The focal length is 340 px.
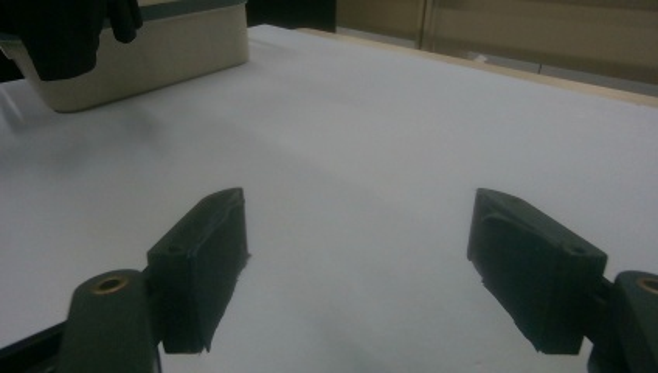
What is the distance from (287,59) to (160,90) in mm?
175

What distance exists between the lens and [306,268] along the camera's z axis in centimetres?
18.2

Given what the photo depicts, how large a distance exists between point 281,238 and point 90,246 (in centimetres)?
11.4

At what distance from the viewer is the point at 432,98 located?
0.35 meters

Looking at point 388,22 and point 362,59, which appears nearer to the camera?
point 362,59

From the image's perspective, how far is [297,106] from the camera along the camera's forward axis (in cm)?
34.9

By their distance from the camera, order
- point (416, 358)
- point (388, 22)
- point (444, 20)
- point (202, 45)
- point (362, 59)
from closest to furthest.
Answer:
point (416, 358) → point (202, 45) → point (362, 59) → point (444, 20) → point (388, 22)

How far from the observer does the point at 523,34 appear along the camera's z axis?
1.44 metres

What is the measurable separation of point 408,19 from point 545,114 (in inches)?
63.91

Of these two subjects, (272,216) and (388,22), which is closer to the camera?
(272,216)

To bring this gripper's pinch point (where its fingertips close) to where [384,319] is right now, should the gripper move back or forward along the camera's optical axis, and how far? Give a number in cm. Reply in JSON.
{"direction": "forward", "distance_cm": 4.4}

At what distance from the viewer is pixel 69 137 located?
30.9 centimetres

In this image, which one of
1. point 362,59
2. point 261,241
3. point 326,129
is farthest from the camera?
point 362,59

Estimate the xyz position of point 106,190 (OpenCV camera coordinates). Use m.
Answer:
(-0.161, 0.003, 0.243)

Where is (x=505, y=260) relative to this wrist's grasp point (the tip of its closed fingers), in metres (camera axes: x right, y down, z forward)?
(0.030, 0.010, -0.038)

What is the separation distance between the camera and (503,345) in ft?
0.47

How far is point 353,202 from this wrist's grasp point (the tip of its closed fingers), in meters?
0.11

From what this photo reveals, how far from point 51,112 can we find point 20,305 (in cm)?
27.1

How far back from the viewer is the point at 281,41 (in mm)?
555

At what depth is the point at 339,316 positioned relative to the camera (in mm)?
159

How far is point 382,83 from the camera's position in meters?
0.39

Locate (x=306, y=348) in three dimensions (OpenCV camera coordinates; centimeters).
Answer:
(-1.0, 7.1, 14.7)

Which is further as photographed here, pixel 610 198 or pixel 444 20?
pixel 444 20

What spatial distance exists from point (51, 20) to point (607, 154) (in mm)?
403

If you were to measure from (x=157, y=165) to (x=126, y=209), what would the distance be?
0.05m

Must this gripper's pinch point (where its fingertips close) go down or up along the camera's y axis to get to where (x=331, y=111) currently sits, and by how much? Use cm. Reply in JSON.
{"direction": "up", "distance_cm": 8.2}

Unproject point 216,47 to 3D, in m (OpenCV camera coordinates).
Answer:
(-0.142, -0.177, 0.427)
